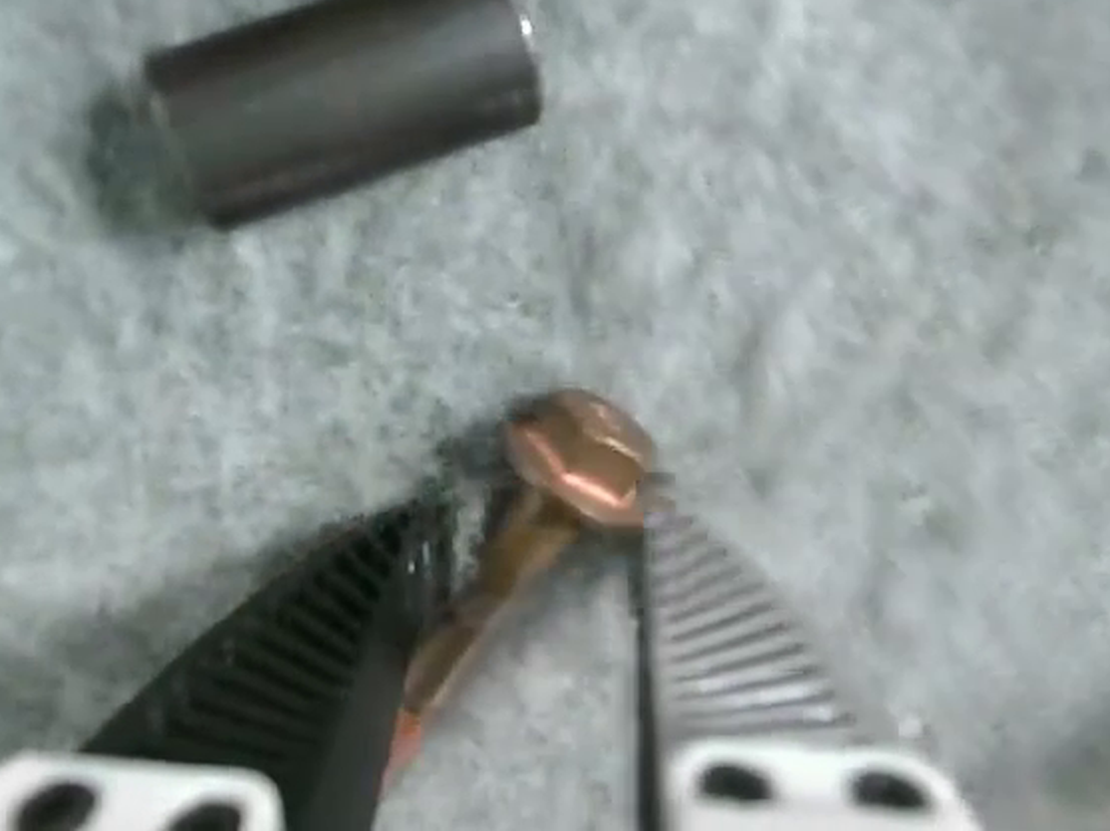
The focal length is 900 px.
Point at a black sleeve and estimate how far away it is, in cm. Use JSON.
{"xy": [347, 84], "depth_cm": 8.6}
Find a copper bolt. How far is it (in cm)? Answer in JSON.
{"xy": [574, 457], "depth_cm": 10.6}
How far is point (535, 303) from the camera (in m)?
0.102
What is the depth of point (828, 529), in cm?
12.6
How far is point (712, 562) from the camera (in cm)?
10.3
